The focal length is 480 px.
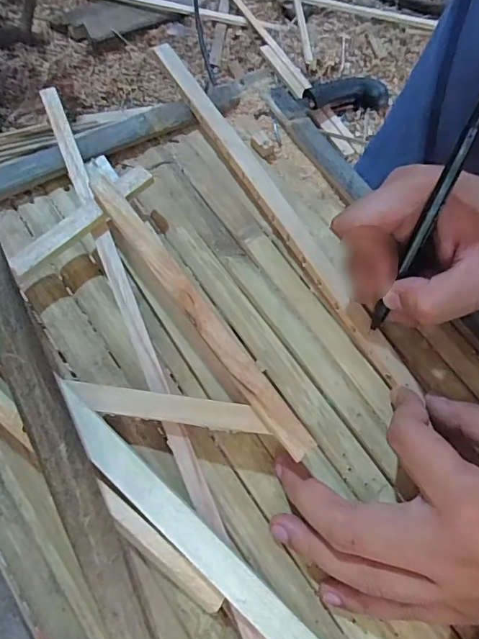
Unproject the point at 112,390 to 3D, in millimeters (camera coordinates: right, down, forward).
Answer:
(-66, 37, 255)

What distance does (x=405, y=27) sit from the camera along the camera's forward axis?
0.85 m

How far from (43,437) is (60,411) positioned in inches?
0.53

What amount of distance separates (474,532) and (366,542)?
0.04 metres

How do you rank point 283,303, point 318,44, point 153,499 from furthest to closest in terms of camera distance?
point 318,44 > point 283,303 > point 153,499

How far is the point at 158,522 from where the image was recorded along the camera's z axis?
23.2 cm

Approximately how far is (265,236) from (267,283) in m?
0.04

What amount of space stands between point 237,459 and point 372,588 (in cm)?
9.0

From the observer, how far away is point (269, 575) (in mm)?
245

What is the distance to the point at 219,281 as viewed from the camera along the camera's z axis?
31.0cm

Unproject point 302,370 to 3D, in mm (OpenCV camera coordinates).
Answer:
(38, 31, 293)

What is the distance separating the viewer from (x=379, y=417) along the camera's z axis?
0.937 ft

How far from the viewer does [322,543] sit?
232 mm

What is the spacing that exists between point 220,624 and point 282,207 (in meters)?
0.24

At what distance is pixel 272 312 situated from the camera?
306 mm

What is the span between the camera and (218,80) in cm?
82.9

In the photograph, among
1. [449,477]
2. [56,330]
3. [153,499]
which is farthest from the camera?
[56,330]

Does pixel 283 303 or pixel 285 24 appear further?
pixel 285 24

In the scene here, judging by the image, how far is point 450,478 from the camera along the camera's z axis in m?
0.21

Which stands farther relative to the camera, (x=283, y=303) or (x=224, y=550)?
(x=283, y=303)

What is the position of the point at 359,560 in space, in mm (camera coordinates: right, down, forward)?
(55, 111, 223)

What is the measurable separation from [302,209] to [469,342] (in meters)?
0.14

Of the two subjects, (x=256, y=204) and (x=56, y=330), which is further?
(x=256, y=204)
